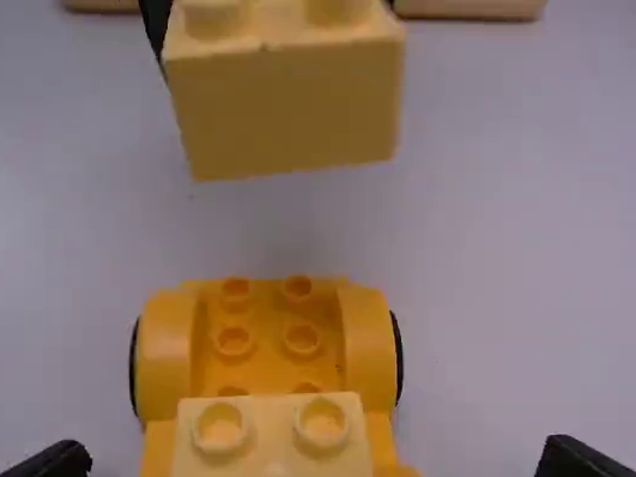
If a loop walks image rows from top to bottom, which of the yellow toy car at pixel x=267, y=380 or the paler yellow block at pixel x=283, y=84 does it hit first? the paler yellow block
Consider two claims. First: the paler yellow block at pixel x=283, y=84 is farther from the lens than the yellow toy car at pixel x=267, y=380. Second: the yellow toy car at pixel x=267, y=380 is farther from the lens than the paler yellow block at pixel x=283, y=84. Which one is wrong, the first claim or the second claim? the first claim
